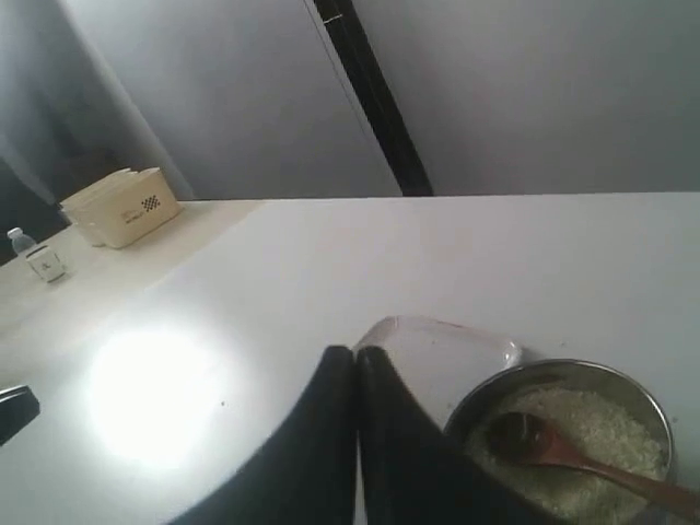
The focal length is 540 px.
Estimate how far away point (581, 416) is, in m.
0.36
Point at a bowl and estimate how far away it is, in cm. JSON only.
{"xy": [547, 372], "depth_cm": 38.7}
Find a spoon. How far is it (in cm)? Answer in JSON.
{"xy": [590, 465], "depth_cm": 31.6}
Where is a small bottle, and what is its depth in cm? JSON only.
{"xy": [42, 260], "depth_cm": 166.0}
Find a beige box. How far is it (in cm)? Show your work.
Location: (120, 207)
Endpoints: (80, 231), (166, 183)
Apparent span = sqrt((166 - 80)^2 + (231 - 183)^2) = 98 px
Actual span ≈ 31.8 cm
Distance from the camera = focal length * actual span / apparent span = 540 * 31.8 / 98 = 175.2 cm
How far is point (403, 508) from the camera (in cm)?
6.0
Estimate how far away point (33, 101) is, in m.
3.37
